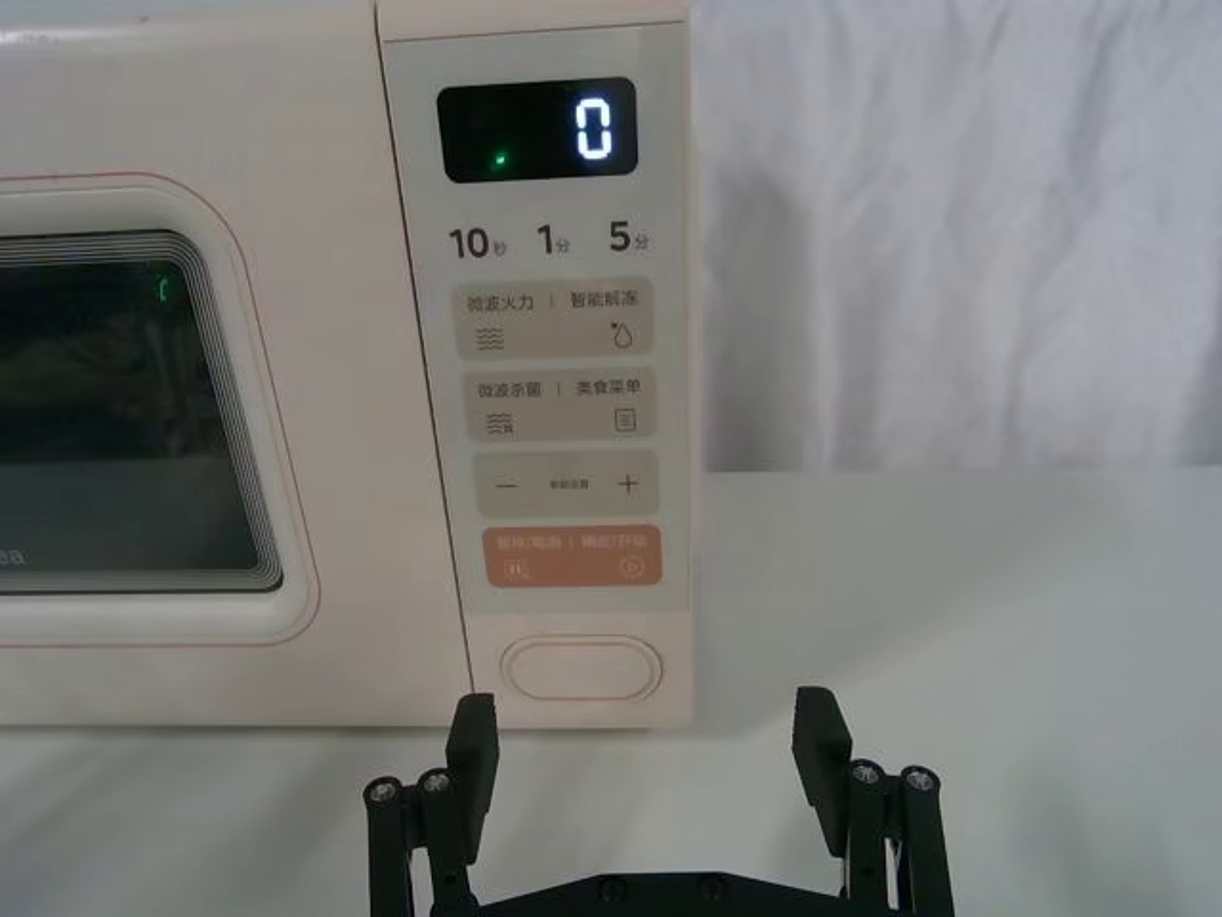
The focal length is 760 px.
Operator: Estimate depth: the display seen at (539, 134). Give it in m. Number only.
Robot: 0.200
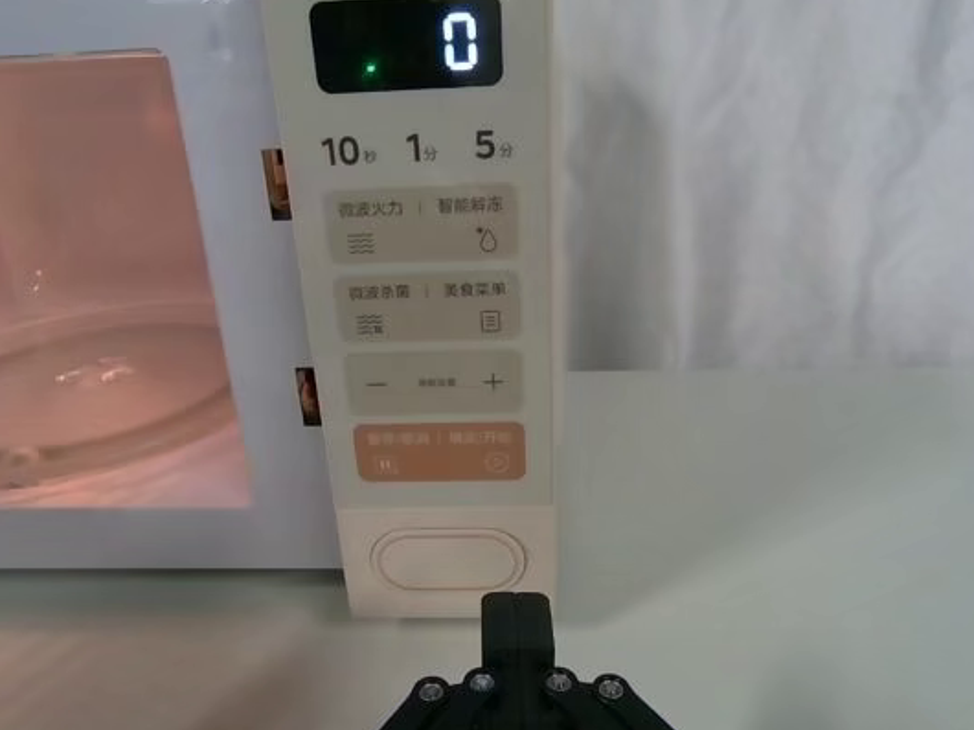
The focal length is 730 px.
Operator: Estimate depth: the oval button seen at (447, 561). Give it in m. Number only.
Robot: 0.270
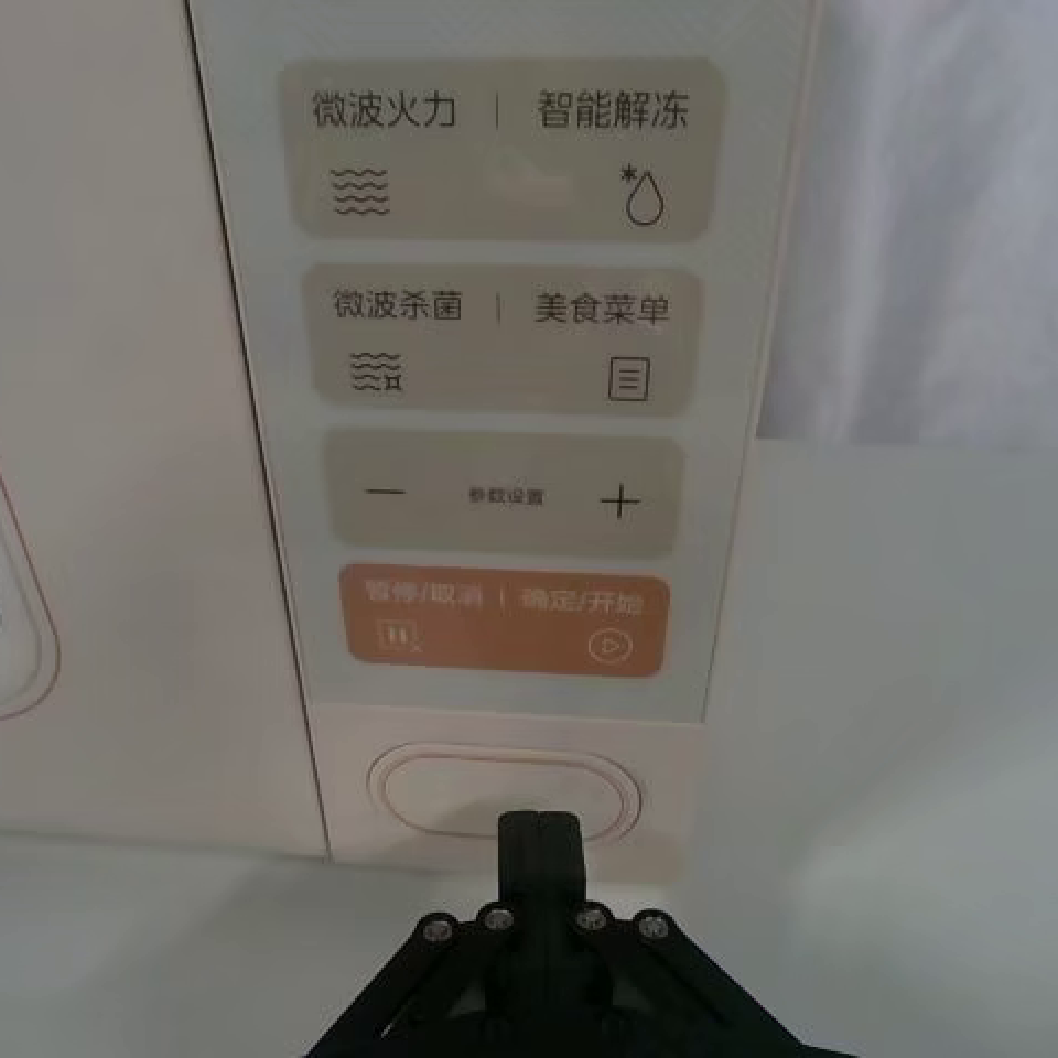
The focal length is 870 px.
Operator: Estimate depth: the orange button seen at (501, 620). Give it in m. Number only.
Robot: 0.158
